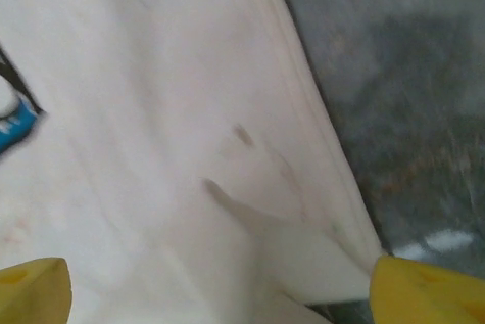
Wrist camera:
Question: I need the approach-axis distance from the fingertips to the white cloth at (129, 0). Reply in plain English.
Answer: The fingertips would come level with the white cloth after a forward move of 4.2 inches.

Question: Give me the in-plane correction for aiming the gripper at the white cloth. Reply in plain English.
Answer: Aiming the tool tip at the white cloth without moving forward requires 1.5 inches to the left and 1.8 inches up.

